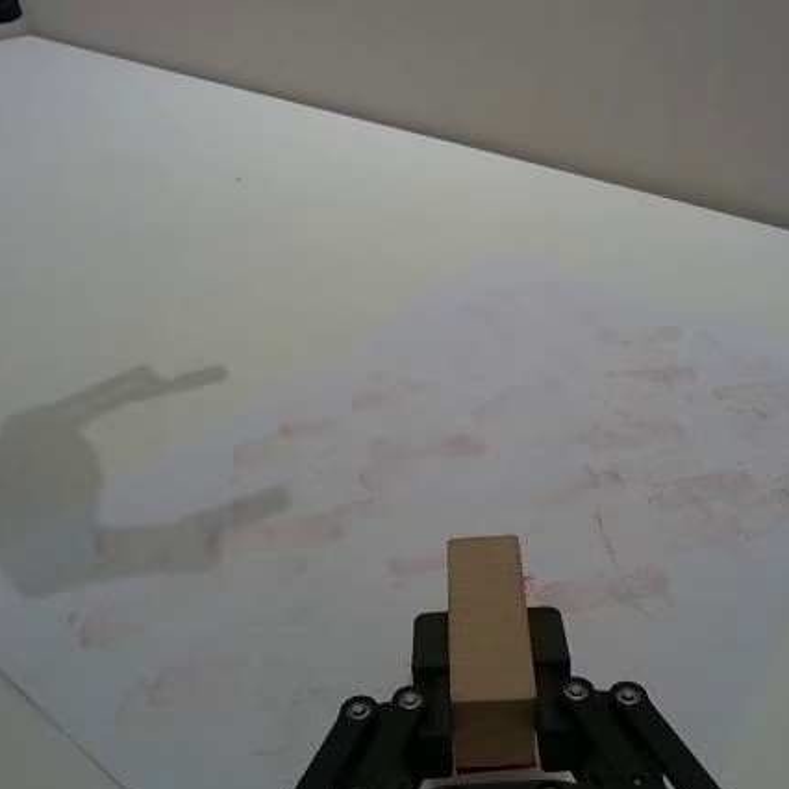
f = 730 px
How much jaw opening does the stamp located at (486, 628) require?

0.018m

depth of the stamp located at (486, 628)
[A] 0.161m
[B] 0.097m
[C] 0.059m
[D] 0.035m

A

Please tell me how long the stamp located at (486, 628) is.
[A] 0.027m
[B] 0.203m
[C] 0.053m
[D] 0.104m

C

